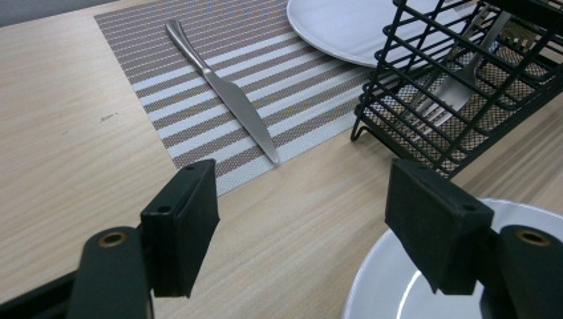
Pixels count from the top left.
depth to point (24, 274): 7 inches.
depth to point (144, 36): 12 inches.
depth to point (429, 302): 6 inches.
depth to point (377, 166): 9 inches.
